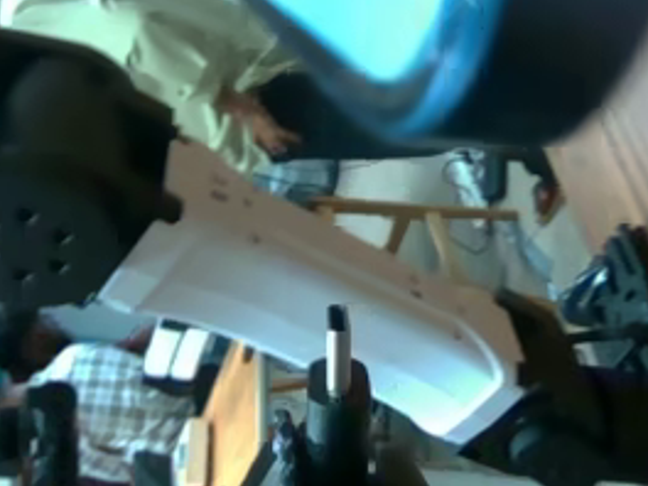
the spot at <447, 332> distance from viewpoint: 0.366 metres.
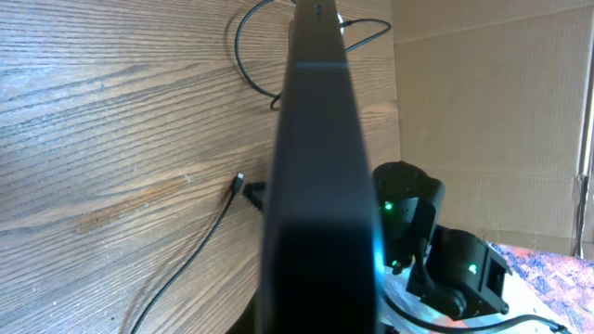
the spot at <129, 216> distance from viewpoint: 0.320 metres.
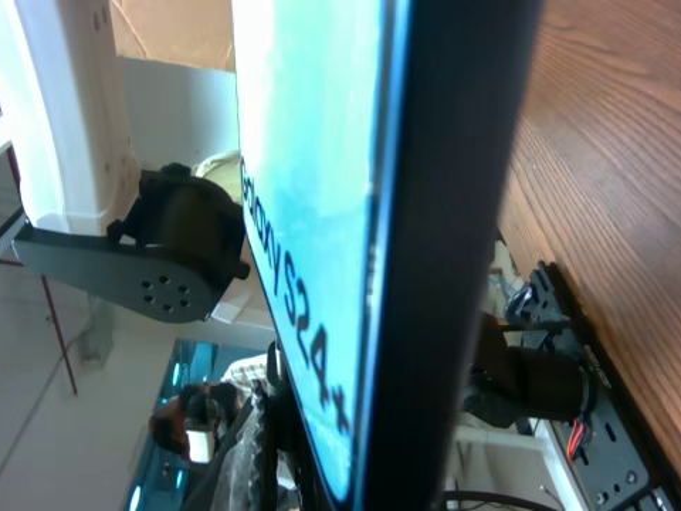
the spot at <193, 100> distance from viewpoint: 2.853 metres.
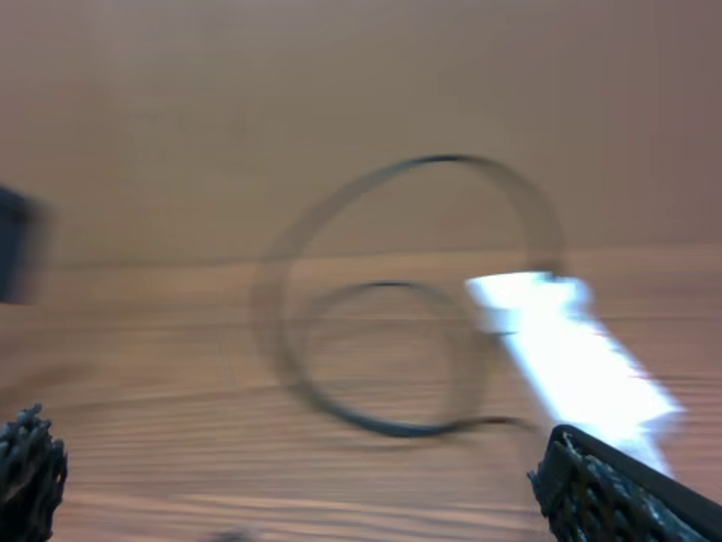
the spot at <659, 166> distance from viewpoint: 0.578 metres.
